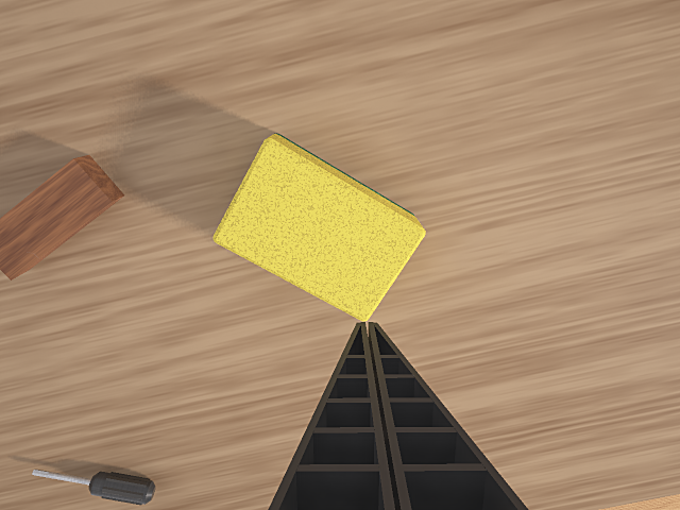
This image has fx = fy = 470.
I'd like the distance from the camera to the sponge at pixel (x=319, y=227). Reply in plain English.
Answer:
The distance between the lens and the sponge at pixel (x=319, y=227) is 23.9 cm.
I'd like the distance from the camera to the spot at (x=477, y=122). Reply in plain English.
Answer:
The distance between the lens and the spot at (x=477, y=122) is 25.9 cm.
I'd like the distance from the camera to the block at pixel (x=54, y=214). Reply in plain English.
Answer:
The distance between the lens and the block at pixel (x=54, y=214) is 25.3 cm.
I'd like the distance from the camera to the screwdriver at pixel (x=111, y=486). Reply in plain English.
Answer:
The distance between the lens and the screwdriver at pixel (x=111, y=486) is 31.6 cm.
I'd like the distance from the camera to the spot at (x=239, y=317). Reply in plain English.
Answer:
The distance between the lens and the spot at (x=239, y=317) is 29.3 cm.
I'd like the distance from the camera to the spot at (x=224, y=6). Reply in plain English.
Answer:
The distance between the lens and the spot at (x=224, y=6) is 23.9 cm.
